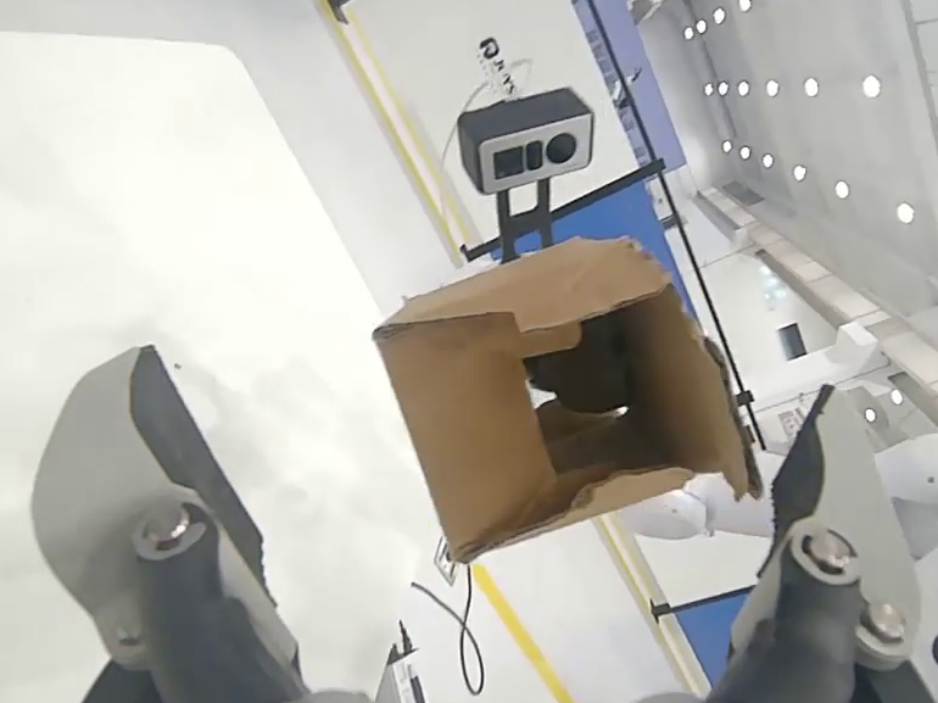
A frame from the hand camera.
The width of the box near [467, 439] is 9.1 centimeters.
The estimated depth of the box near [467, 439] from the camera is 17.9 centimeters.
